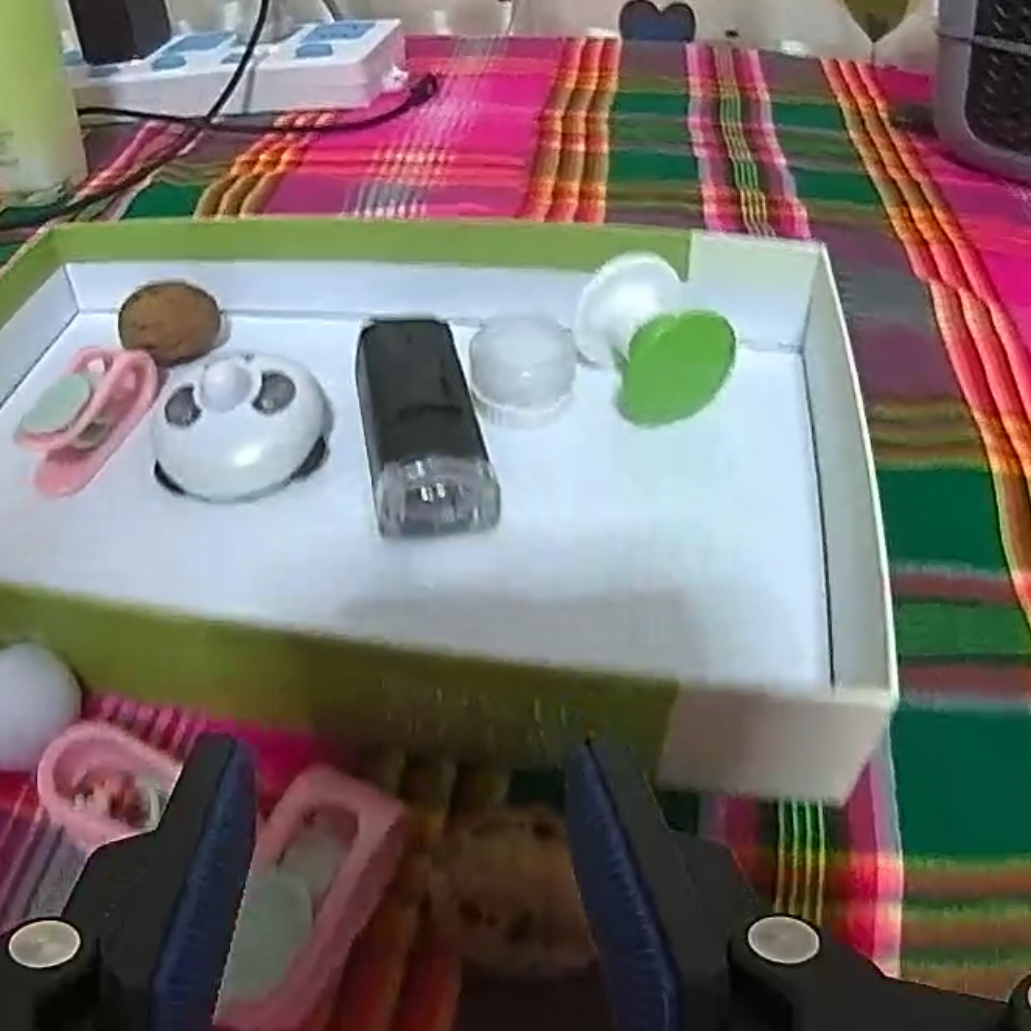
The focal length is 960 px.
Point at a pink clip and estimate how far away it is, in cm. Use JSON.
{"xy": [118, 378], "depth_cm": 24.9}
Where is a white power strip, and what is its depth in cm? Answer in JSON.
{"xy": [327, 61], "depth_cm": 41.9}
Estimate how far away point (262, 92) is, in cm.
43.4
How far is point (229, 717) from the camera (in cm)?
18.9
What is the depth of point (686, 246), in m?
0.24
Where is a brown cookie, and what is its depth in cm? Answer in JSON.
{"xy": [171, 321], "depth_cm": 26.5}
